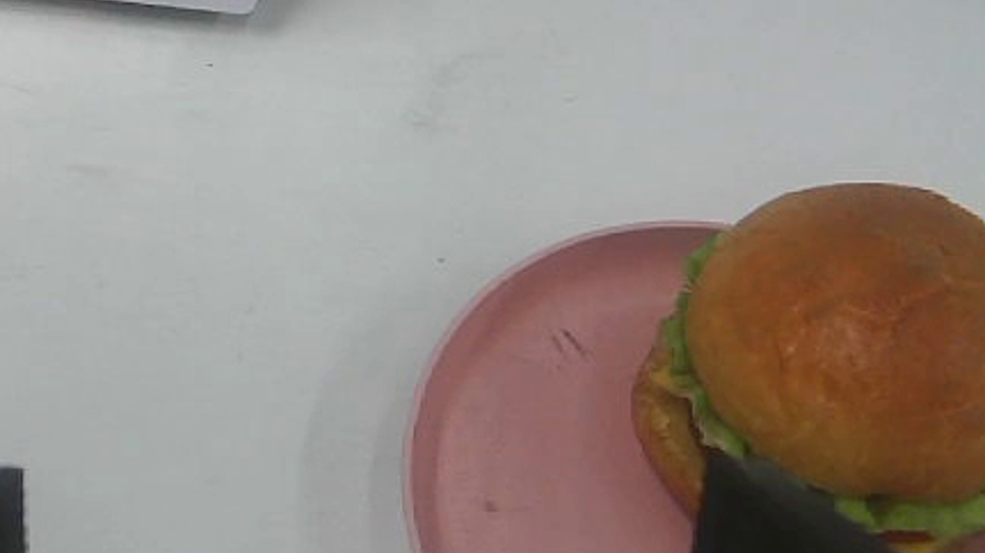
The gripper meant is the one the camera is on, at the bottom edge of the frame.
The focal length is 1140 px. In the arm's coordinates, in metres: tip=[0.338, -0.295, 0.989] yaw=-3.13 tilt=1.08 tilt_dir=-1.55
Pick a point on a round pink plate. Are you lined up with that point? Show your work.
Round pink plate: at (517, 524)
Going straight down, the gripper lands: below the image
Gap right in the image ≈ 0.055 m
Gap up in the image ≈ 0.119 m
Image right, in the arm's axes = (cos(yaw), sin(yaw)) = (cos(-3.13), sin(-3.13)) = (-1.000, -0.012)
Image up, in the arm's axes = (-sin(yaw), cos(yaw)) = (0.012, -1.000)
Move = gap right · image right + gap up · image up = 0.055 · (-1.000, -0.012) + 0.119 · (0.012, -1.000) = (-0.054, -0.120) m
Goal = tip + move = (0.338, -0.295) + (-0.054, -0.120) = (0.284, -0.415) m
Length of the move = √((-0.054)² + (-0.120)²) = 0.132 m
Lined up (within 0.02 m)? 0.132 ≥ 0.02, so no
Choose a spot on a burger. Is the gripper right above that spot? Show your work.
Burger: at (876, 350)
Going straight down, the gripper lands: below the image
Gap right in the image ≈ 0.133 m
Gap up in the image ≈ 0.114 m
Image right, in the arm's axes = (cos(yaw), sin(yaw)) = (cos(-3.13), sin(-3.13)) = (-1.000, -0.012)
Image up, in the arm's axes = (-sin(yaw), cos(yaw)) = (0.012, -1.000)
Move = gap right · image right + gap up · image up = 0.133 · (-1.000, -0.012) + 0.114 · (0.012, -1.000) = (-0.132, -0.116) m
Goal = tip + move = (0.338, -0.295) + (-0.132, -0.116) = (0.206, -0.411) m
Length of the move = √((-0.132)² + (-0.116)²) = 0.176 m
Lined up (within 0.02 m)? 0.176 ≥ 0.02, so no
